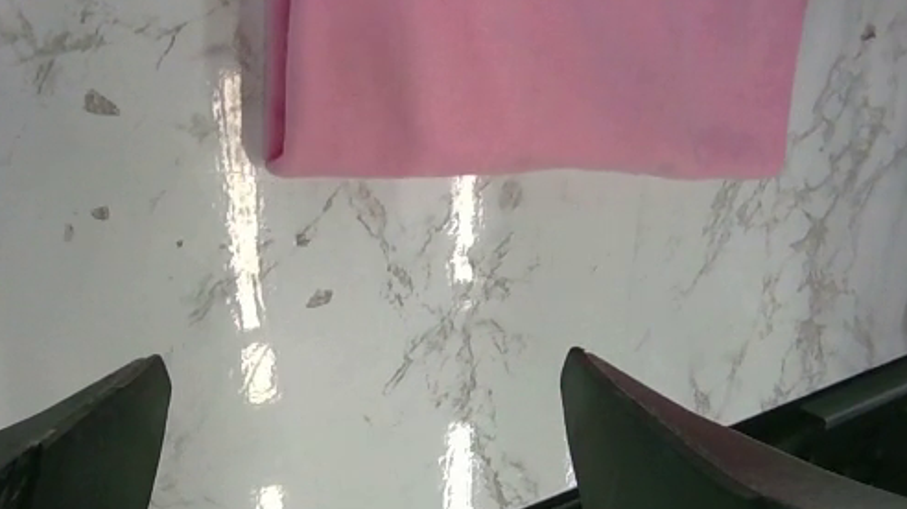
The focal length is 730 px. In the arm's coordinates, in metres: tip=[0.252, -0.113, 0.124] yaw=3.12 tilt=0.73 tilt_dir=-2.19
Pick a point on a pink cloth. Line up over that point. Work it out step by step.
Pink cloth: pixel (496, 2)
Where the gripper would land: (210, 248)
Offset right in the picture ≈ 0.100 m
Offset up in the picture ≈ 0.080 m
Picture right, in the arm's axes = (cos(yaw), sin(yaw)) = (cos(3.12), sin(3.12)) = (-1.000, 0.022)
Picture up, in the arm's axes = (-sin(yaw), cos(yaw)) = (-0.022, -1.000)
Move = offset right × picture right + offset up × picture up = 0.100 × (-1.000, 0.022) + 0.080 × (-0.022, -1.000) = (-0.102, -0.078) m
Goal = tip + move = (0.252, -0.113) + (-0.102, -0.078) = (0.150, -0.191) m
Distance to move = √((-0.102)² + (-0.078)²) = 0.128 m
Lined up before the move (within 0.02 m)? 0.128 ≥ 0.02, so no
